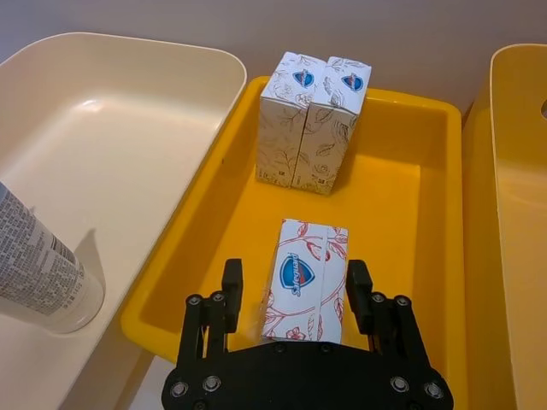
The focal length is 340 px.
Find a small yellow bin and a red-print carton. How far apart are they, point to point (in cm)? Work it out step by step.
Small yellow bin: at (402, 96), depth ≈ 28.4 cm
Red-print carton: at (303, 291), depth ≈ 15.2 cm
Gap in the image plane ≈ 16.3 cm
Depth gap = 28.4 - 15.2 = 13.2 cm
Distance = √(gap in the image plane² + depth gap²) = √(16.3² + 13.2²) = 21.0 cm
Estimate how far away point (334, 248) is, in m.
0.167
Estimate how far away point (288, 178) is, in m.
0.302
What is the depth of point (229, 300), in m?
0.151
